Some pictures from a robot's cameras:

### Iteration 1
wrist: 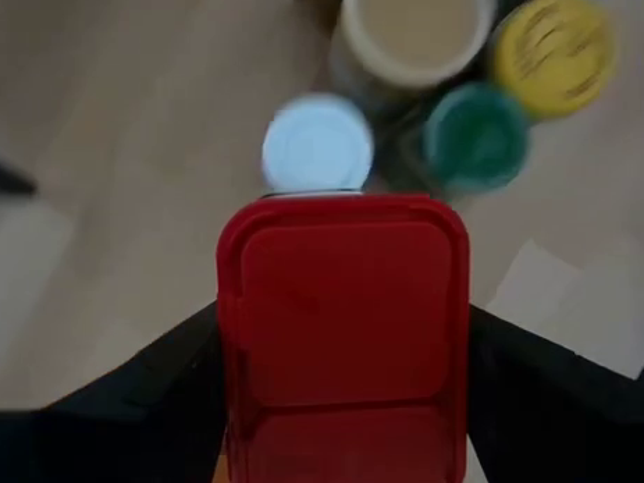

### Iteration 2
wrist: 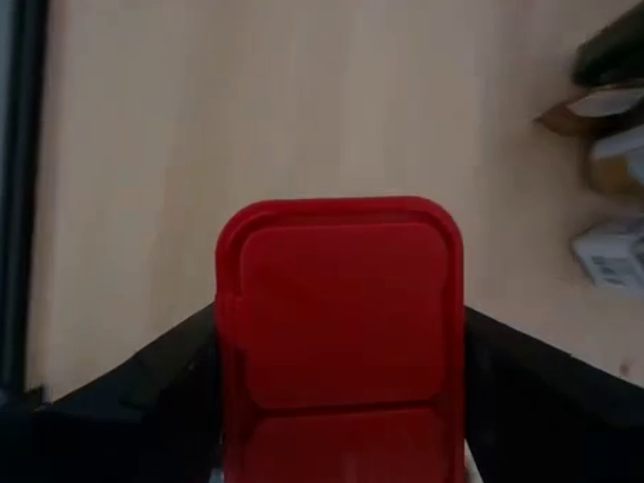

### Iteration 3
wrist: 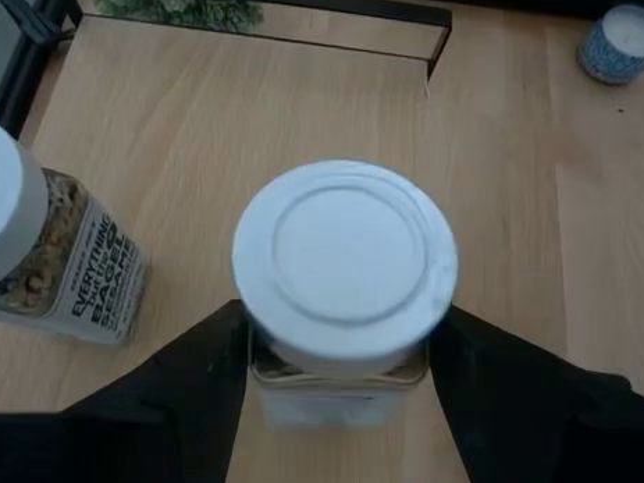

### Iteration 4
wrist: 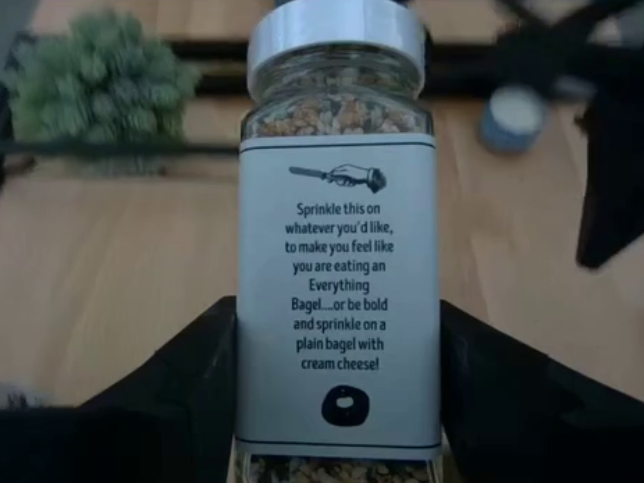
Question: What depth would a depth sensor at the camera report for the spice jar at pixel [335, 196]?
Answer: I'd say 4 inches.

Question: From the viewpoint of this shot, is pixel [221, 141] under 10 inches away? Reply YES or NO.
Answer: NO

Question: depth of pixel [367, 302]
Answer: 4 inches.

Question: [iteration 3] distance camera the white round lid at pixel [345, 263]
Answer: It's 3 inches away.

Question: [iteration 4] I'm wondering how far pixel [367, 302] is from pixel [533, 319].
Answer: About 14 inches, straight-line.

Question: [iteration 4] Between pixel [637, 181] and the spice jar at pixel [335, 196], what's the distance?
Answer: ~8 inches

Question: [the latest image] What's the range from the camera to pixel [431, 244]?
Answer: Looks like 4 inches.

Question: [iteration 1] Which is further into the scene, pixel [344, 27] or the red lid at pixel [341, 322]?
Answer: Pixel [344, 27] is deeper.

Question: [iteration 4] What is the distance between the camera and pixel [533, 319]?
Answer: It's 16 inches away.

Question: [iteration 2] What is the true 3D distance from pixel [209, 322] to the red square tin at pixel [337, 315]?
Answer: I'd say 1 inch.

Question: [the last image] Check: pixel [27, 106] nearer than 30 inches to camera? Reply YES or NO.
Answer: YES

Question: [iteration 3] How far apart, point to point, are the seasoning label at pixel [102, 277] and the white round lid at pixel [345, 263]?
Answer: Around 4 inches.

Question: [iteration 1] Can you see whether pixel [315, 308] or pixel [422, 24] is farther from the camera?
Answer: That's pixel [422, 24].

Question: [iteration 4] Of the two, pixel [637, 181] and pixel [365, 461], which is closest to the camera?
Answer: That's pixel [365, 461].

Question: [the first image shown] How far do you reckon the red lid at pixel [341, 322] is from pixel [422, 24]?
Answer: About 6 inches, straight-line.

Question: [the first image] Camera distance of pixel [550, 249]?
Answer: It's 12 inches away.

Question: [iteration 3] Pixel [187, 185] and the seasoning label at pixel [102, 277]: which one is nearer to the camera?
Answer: Should be the seasoning label at pixel [102, 277].

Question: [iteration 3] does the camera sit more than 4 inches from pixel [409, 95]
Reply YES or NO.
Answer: YES

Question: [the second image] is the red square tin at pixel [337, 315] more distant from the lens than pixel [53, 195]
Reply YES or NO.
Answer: NO

